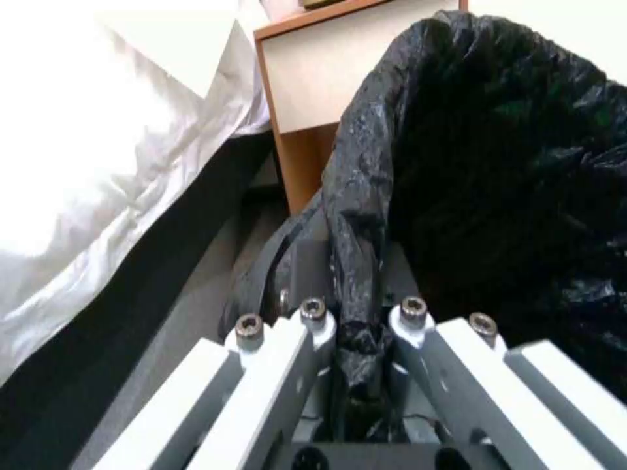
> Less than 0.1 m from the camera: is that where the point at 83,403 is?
No.
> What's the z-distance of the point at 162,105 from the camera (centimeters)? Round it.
Around 40 cm.
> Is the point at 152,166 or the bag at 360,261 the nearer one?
The bag at 360,261.
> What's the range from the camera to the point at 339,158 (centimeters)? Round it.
Around 12 cm.
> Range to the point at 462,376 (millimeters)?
Around 75 mm.
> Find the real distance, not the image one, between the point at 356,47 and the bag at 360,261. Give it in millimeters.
Around 568 mm.
